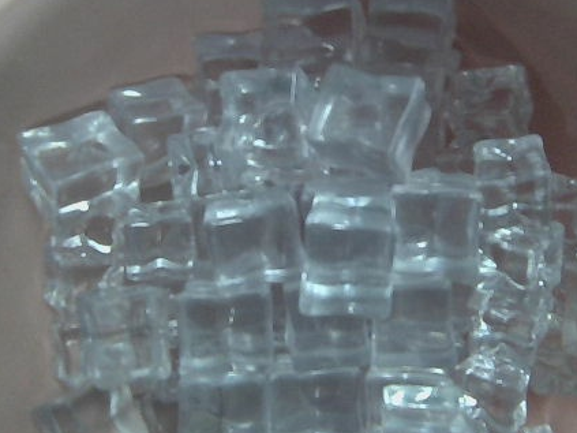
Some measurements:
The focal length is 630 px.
Q1. Of the spot at (74, 313) and the spot at (540, 85), which is a longer way from the camera? Use a full sentence.
A1. Of the spot at (74, 313) and the spot at (540, 85), the more remote from the camera is the spot at (74, 313).

Q2. How far does the camera sit from the spot at (191, 165) (mm)? Use a full sentence.
A2. From where the picture was taken, the spot at (191, 165) is about 171 mm away.

Q3. Camera distance of the spot at (457, 399) (mm)? Use a full sentence.
A3. The spot at (457, 399) appears at a camera distance of 173 mm.

